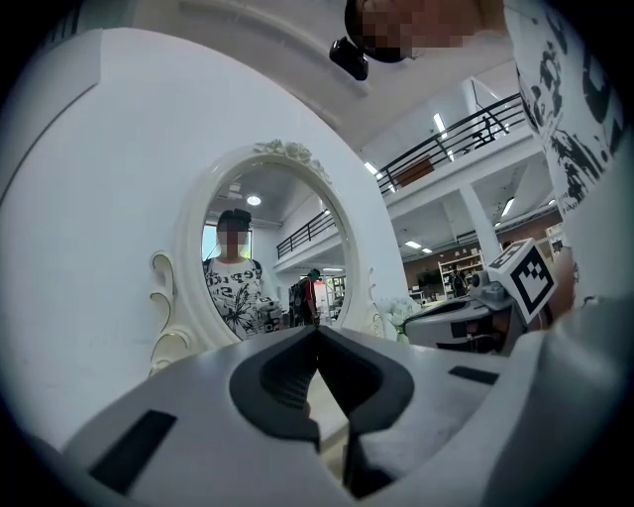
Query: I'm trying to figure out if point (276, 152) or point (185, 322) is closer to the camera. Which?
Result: Point (185, 322)
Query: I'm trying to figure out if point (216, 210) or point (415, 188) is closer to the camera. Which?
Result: Point (216, 210)
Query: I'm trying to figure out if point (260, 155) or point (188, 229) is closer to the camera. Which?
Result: Point (188, 229)
